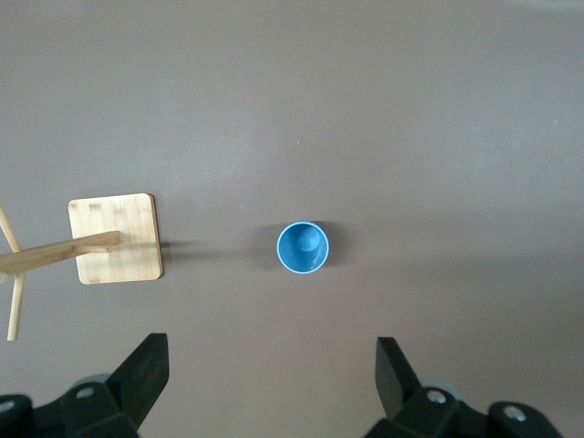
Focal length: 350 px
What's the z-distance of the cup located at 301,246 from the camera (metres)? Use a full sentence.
From the lens, the cup located at 301,246 is about 0.634 m away.
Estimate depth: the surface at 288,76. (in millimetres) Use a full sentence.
The estimated depth of the surface at 288,76 from the camera is 608 mm.
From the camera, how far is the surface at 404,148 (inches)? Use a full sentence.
Measured from the camera, the surface at 404,148 is 23.9 in away.
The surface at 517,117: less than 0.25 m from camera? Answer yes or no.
no
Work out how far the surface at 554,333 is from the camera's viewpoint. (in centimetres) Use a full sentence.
The surface at 554,333 sits 62.4 cm from the camera.
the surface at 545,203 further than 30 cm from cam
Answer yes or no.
yes
